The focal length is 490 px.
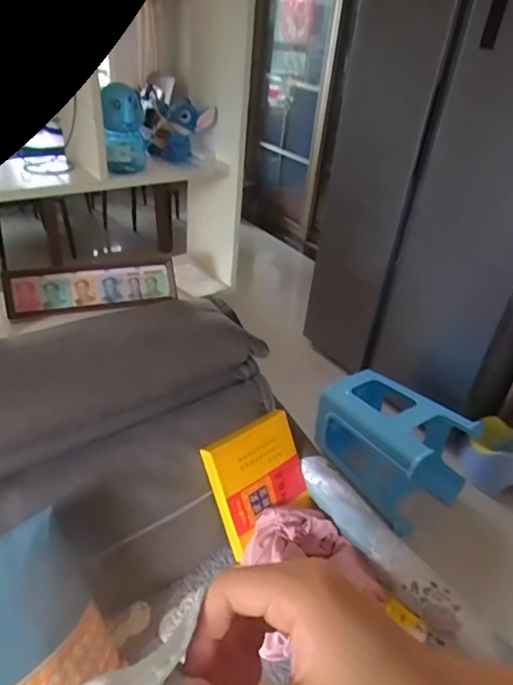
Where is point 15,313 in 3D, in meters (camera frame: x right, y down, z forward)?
(-0.553, -0.066, 1.120)

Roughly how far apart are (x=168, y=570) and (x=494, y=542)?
1.52m

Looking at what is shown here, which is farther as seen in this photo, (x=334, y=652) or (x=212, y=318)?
(x=212, y=318)

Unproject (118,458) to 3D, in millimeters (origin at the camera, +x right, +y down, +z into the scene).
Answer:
(-270, 226, 956)

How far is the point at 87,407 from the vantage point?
950mm

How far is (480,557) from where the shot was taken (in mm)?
1941

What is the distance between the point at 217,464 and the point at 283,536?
0.22m

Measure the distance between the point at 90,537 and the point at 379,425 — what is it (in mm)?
1208

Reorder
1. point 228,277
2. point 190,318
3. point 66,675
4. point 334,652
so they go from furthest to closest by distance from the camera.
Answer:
point 228,277 > point 190,318 > point 66,675 > point 334,652

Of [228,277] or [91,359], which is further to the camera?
[228,277]

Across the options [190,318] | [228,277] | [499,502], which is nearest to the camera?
[190,318]

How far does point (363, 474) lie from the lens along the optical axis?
201.8cm

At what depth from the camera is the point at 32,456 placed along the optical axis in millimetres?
878

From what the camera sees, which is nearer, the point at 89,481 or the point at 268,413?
the point at 89,481

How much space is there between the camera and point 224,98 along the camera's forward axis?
47.92 inches

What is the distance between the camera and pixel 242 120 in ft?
3.83

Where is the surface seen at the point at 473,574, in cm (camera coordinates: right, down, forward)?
(83.7, 89.6, 188.7)

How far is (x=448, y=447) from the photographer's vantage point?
87.39 inches

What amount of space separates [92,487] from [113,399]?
6.77 inches

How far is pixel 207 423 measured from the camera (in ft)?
3.56

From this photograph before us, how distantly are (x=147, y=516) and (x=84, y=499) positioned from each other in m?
0.14

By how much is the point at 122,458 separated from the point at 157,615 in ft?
1.14

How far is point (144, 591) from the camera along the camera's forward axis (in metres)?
1.04
